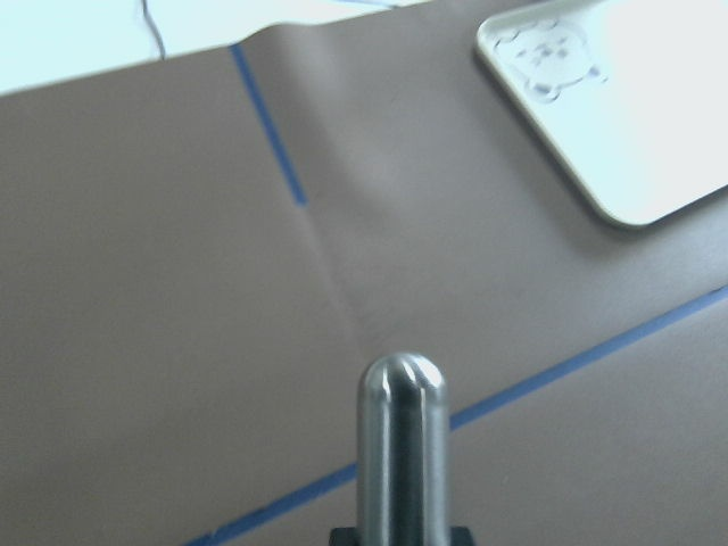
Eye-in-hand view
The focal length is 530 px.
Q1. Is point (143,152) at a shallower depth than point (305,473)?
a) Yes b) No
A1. b

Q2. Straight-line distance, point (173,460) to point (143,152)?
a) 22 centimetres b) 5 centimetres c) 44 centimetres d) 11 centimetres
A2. a

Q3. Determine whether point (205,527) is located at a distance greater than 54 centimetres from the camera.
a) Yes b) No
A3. b

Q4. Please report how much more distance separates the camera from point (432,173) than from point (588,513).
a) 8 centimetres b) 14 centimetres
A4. a

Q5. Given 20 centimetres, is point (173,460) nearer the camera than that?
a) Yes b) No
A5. b

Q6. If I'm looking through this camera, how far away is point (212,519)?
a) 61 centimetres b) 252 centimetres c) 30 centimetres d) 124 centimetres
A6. c

